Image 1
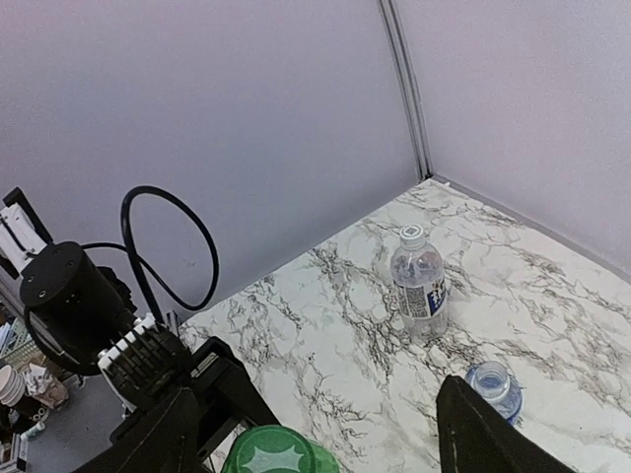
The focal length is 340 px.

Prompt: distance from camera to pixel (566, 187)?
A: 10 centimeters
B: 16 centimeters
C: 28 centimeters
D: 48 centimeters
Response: D

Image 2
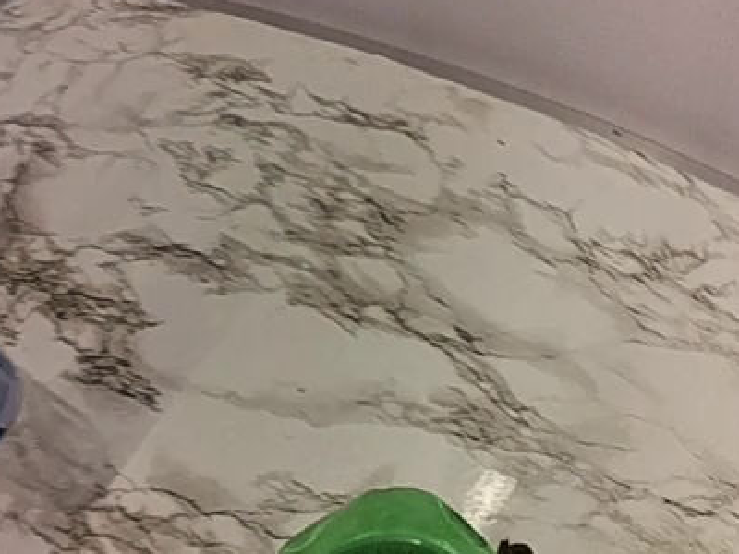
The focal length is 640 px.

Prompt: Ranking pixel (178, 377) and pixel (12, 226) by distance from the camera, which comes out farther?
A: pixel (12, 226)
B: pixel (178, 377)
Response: A

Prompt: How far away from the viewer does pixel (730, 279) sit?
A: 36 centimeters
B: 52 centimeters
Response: A

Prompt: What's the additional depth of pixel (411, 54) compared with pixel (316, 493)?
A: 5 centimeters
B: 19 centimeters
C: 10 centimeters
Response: B

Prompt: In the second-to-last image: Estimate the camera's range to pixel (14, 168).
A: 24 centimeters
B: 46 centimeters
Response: B

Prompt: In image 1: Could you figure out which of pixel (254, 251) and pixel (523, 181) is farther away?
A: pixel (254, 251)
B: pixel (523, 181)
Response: A

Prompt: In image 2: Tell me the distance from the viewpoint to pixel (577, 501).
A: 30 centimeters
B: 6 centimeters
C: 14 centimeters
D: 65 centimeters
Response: A

